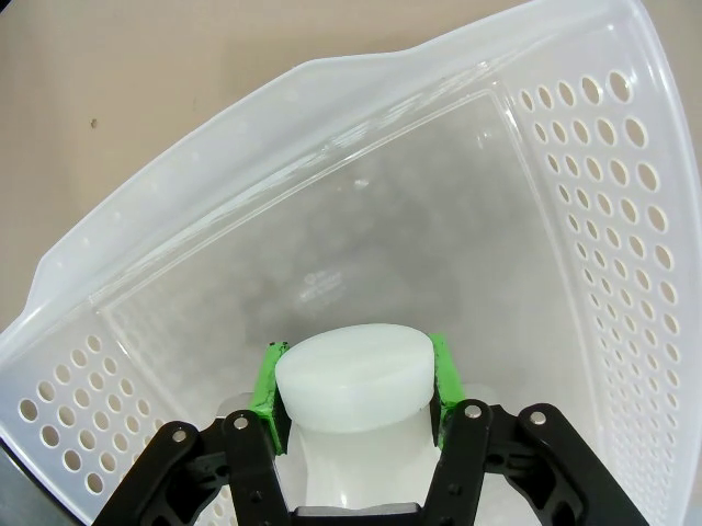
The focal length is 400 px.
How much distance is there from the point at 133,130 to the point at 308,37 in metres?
0.076

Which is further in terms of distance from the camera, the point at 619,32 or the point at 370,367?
the point at 370,367

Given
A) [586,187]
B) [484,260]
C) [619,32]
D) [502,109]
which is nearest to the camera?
[619,32]

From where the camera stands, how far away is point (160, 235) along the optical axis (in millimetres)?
77

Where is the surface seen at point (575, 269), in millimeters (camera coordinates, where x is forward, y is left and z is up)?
(151, -95, 2)

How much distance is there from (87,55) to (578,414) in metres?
0.293

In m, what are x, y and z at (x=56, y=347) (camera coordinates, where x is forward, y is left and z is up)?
(0.123, 0.115, -0.029)

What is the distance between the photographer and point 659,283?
93mm

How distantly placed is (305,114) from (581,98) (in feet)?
0.254

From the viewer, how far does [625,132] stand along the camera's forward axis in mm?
80

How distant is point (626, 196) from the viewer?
9.3 cm

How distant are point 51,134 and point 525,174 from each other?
199mm

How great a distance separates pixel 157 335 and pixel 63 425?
2.36 inches

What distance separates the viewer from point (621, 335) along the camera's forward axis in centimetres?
13.2

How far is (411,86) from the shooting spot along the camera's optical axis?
0.234ft

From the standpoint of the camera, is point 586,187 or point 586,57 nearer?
point 586,57

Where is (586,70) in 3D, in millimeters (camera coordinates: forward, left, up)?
(81, -61, 53)

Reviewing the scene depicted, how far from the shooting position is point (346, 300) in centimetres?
15.8

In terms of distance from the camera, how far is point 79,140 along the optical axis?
131mm

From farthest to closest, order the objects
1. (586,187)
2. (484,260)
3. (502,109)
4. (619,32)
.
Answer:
(484,260), (502,109), (586,187), (619,32)

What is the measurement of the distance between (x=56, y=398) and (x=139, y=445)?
4.4cm

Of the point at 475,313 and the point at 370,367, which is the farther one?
the point at 475,313

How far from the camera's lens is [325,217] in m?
0.146
